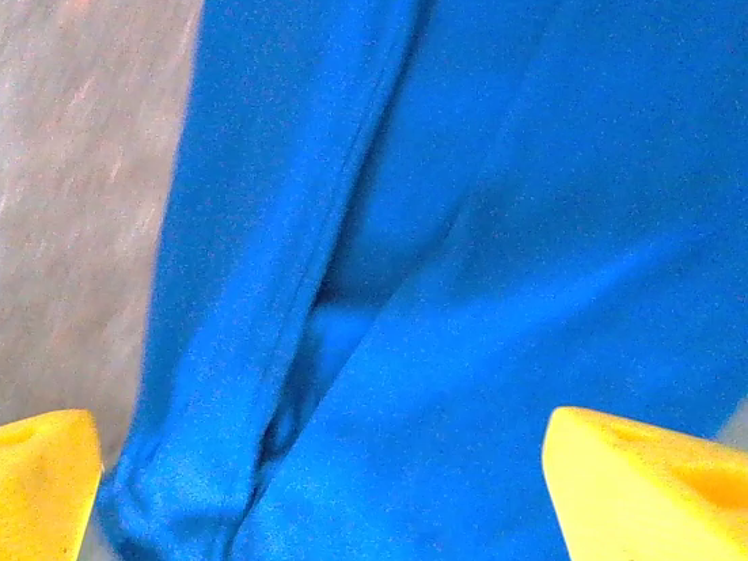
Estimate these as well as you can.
Horizontally, the blue cloth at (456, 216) is offset from the gripper to the right.
